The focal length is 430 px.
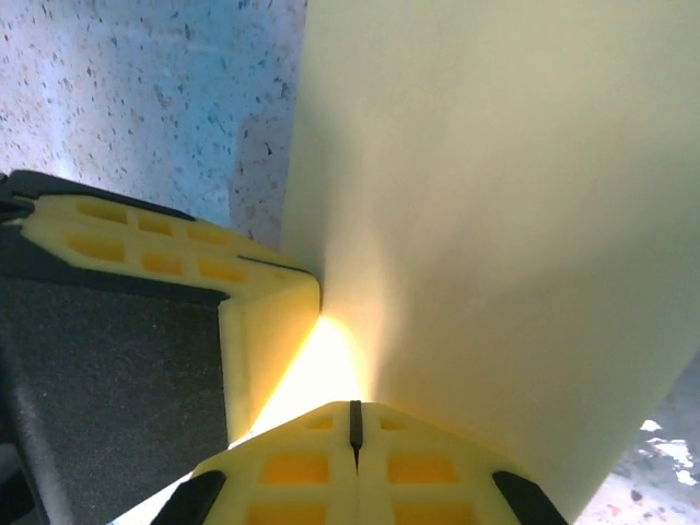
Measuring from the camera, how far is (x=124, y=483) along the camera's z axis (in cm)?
8.0

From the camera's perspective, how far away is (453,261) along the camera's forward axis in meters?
0.089

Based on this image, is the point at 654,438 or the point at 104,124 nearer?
the point at 654,438

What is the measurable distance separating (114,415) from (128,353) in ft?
0.041

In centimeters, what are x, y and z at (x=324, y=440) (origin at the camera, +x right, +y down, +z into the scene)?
(-0.5, 2.9, 7.2)

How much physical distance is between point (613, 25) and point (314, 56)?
0.057 m

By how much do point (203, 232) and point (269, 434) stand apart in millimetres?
55

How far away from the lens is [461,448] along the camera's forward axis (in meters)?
0.069

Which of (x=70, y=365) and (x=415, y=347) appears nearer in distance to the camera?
(x=70, y=365)

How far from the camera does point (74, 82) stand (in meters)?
0.149

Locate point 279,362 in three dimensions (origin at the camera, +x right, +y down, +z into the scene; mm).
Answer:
(-16, 22, 97)

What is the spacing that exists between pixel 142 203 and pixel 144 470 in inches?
2.41

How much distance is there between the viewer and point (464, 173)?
8.2 centimetres

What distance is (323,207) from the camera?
0.105 metres

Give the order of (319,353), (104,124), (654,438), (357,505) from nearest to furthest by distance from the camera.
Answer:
(357,505)
(654,438)
(319,353)
(104,124)

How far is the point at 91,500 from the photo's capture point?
0.253 ft

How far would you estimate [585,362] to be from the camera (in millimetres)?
80

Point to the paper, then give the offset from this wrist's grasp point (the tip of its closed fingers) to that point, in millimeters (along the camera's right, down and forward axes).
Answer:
[492, 219], offset (26, -44, -11)
